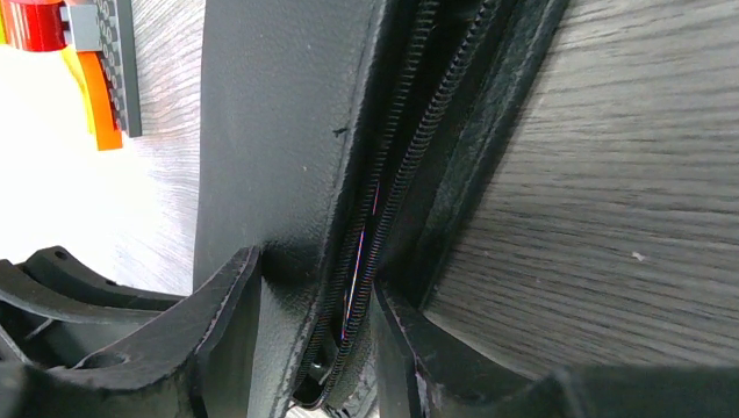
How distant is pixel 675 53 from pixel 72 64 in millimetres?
392

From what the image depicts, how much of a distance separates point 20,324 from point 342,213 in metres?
0.179

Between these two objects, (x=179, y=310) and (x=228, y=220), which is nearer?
(x=179, y=310)

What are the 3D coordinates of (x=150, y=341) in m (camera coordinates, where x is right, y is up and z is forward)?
(-0.039, -0.024, 0.085)

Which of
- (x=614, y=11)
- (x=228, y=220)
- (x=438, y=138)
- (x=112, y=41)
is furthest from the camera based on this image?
(x=112, y=41)

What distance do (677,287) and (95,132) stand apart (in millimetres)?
371

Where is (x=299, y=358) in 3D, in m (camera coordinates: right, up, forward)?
(-0.022, -0.046, 0.151)

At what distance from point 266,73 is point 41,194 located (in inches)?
27.62

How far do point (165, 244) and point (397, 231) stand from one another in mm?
294

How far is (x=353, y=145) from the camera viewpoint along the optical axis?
112 millimetres

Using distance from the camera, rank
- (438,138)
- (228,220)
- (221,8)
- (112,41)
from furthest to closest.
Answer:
1. (112,41)
2. (228,220)
3. (221,8)
4. (438,138)

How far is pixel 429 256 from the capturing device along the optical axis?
0.132m

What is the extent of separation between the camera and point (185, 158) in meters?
0.289

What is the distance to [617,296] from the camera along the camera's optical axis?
9.8 centimetres

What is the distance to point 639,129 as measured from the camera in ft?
0.292

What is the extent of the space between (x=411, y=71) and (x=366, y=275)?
5.6 centimetres

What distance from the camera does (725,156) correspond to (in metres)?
0.080

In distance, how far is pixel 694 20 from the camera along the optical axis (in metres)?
0.080

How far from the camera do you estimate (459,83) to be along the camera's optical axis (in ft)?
0.349

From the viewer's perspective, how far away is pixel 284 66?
0.127 metres

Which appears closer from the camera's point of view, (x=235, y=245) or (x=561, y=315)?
(x=561, y=315)

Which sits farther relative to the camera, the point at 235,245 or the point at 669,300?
the point at 235,245

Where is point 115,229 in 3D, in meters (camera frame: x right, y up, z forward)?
(-0.284, -0.023, 0.539)
